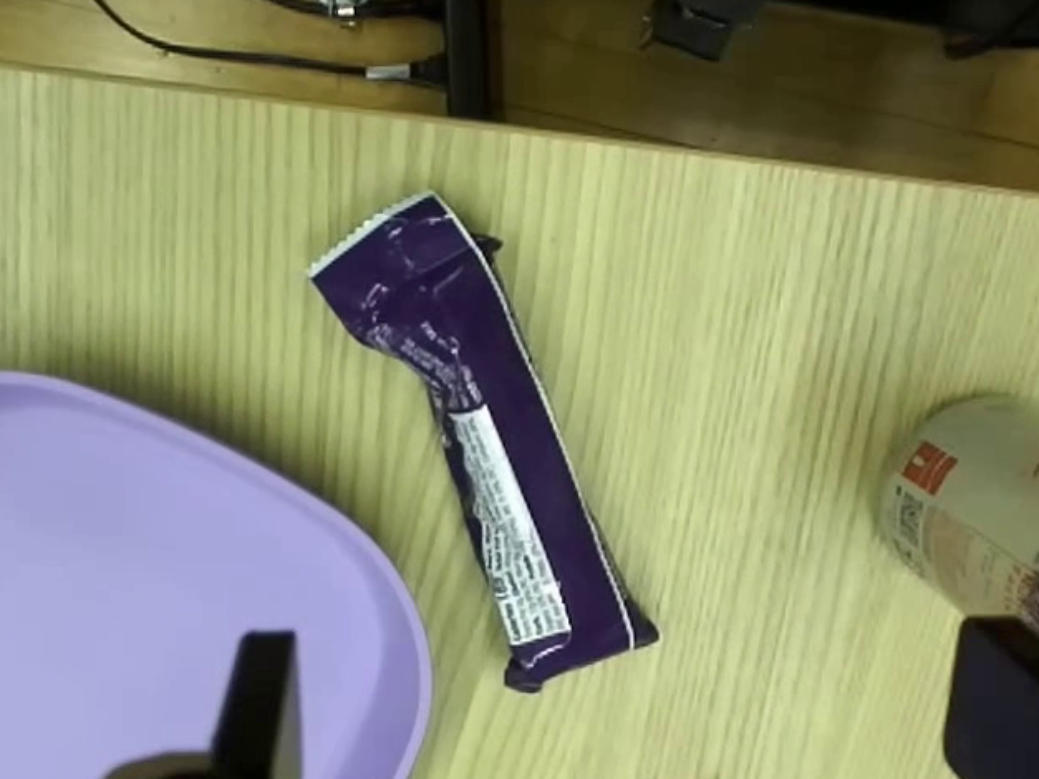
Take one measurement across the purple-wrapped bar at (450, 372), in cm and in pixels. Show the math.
Actual span: about 13.8 cm
Opposite edges: (375, 217), (590, 662)
Span in the image = sqrt((590 - 375)^2 + (662 - 217)^2) = 494 px
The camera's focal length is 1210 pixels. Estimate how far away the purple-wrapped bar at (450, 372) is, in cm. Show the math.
Distance = focal length * actual span / span in the image = 1210 * 13.8 / 494 = 33.8 cm
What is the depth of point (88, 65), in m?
1.008
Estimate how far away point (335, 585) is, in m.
0.360
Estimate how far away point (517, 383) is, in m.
0.319
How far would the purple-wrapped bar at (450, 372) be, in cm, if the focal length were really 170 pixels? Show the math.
Distance = focal length * actual span / span in the image = 170 * 13.8 / 494 = 4.7 cm
